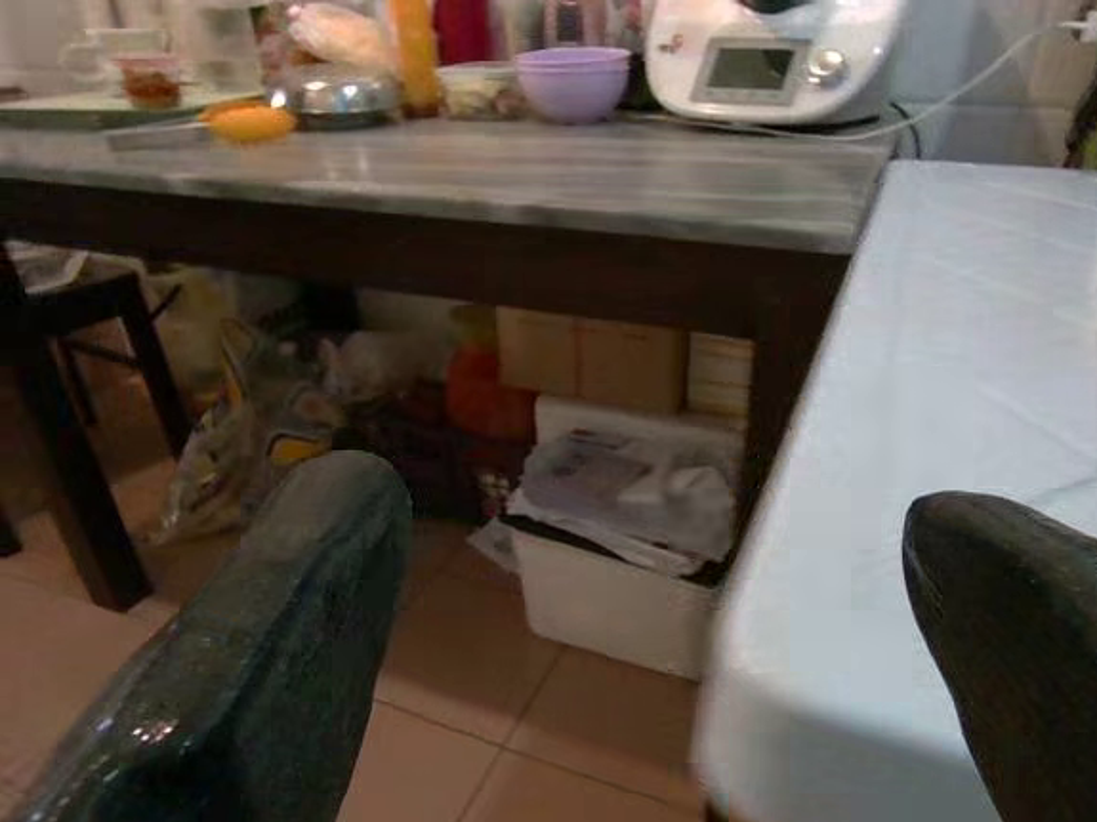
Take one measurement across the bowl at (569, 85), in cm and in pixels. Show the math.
Actual size: about 12.8 cm
Edges: (521, 85), (626, 85)
Size in the image = 626 - 521 = 105 px
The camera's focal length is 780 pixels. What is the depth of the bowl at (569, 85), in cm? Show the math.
Depth = focal length * actual size / size in the image = 780 * 12.8 / 105 = 95.1 cm
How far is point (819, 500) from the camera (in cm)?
22.1
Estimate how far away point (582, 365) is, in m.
1.21
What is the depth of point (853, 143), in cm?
83.3
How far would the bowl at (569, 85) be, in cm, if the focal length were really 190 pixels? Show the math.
Depth = focal length * actual size / size in the image = 190 * 12.8 / 105 = 23.2 cm
